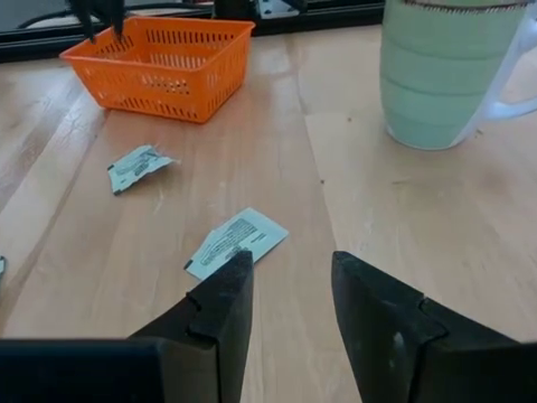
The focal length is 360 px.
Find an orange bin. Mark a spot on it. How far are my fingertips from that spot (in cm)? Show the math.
Where the fingertips would meet: pixel (290, 265), depth ≈ 10.9 cm
Orange bin: pixel (168, 72), depth ≈ 29.4 cm
Forward = object depth - fingertip depth = 29.4 - 10.9 = 18.5 cm
Right of the fingertips ≈ -8.1 cm
Down from the fingertips ≈ -12.5 cm
Total distance = sqrt(forward^2 + right^2 + down^2) = sqrt(18.5^2 + (-8.1)^2 + (-12.5)^2) = 23.8 cm
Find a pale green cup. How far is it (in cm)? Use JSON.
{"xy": [457, 43], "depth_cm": 20.5}
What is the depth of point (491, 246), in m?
0.204
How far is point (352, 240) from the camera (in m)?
0.216
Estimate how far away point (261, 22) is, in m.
0.469
